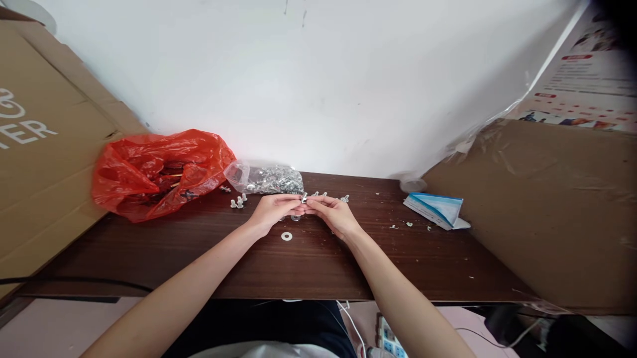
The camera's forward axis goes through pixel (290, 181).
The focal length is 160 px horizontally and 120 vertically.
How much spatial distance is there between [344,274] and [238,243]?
0.625 feet

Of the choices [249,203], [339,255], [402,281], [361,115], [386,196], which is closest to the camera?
[402,281]

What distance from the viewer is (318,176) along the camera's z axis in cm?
50.6

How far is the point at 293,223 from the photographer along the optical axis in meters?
0.342

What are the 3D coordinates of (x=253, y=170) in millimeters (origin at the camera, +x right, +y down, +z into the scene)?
(-105, -42, 454)

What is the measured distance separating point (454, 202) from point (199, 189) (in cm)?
57.9

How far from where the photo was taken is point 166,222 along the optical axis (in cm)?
31.9

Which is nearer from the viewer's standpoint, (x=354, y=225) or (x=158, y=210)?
(x=354, y=225)

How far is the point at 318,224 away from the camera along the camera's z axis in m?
0.346

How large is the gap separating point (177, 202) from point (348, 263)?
1.156 ft

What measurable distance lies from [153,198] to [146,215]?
3.01 inches

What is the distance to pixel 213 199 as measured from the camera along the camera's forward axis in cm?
37.3

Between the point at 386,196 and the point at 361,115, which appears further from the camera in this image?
the point at 386,196

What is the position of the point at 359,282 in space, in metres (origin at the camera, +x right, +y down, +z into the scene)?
(0.112, 0.218, 0.261)

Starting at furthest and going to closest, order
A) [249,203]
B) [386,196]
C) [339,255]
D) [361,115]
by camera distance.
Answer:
[386,196], [361,115], [249,203], [339,255]

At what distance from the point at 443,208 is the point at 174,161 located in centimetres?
73.0

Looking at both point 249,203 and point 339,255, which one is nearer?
point 339,255

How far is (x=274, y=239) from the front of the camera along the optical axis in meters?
0.303

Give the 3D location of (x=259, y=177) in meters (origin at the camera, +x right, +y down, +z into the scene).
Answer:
(-0.089, -0.014, 0.456)

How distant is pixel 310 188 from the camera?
1.484ft

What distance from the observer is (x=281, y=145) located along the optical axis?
537mm

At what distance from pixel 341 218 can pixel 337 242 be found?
3.32 inches

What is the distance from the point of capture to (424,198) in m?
0.405
